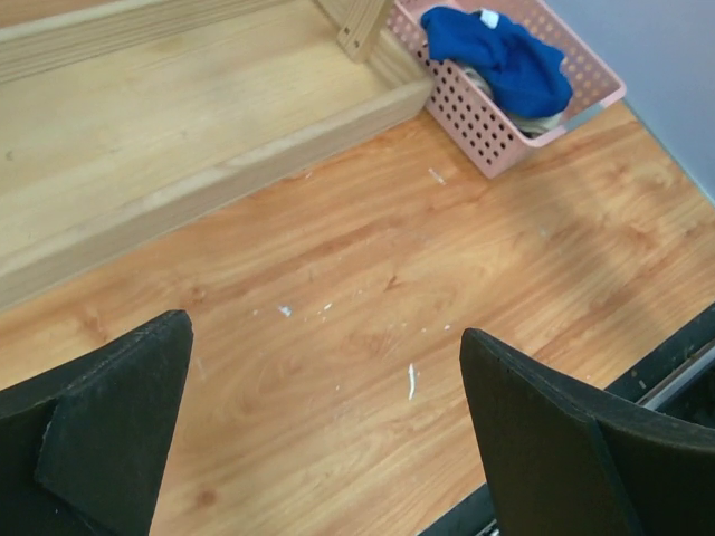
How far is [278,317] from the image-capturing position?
448 mm

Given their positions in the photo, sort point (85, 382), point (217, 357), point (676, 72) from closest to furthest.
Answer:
point (85, 382) < point (217, 357) < point (676, 72)

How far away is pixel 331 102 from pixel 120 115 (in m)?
0.24

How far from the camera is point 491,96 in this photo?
0.56 metres

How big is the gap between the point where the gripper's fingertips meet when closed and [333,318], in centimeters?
31.8

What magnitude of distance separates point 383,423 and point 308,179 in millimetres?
264

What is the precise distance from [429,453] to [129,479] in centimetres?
37.5

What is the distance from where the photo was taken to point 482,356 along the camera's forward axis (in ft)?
0.42

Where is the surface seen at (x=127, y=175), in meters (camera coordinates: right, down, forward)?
(-0.224, -0.090, 0.455)

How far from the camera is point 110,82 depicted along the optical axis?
0.49 metres

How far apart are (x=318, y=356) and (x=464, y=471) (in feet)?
0.55

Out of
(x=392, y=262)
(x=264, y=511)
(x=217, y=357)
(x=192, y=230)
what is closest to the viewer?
(x=264, y=511)

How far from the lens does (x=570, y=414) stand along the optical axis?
0.273 feet

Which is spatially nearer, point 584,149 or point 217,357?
point 217,357

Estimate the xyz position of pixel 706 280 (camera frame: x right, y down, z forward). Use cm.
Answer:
(44.6, 1.7, 64.5)

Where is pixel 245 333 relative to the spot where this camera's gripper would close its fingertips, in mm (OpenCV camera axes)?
(-91, 39, 283)

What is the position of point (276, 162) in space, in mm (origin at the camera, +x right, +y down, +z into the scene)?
(-81, -105, 478)

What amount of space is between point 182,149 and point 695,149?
0.77 meters

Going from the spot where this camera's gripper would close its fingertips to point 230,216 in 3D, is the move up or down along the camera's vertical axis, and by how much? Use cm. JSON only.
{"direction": "up", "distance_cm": 7.2}

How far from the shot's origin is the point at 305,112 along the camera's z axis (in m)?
0.56

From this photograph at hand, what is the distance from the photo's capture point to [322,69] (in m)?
0.59

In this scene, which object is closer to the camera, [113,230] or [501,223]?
[113,230]

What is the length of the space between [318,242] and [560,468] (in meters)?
0.42

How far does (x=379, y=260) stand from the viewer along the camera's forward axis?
50.7 cm

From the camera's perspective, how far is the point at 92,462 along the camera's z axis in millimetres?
86

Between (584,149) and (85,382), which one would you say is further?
(584,149)

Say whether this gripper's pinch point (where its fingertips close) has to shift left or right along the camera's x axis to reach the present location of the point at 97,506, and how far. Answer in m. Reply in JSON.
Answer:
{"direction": "left", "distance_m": 0.038}
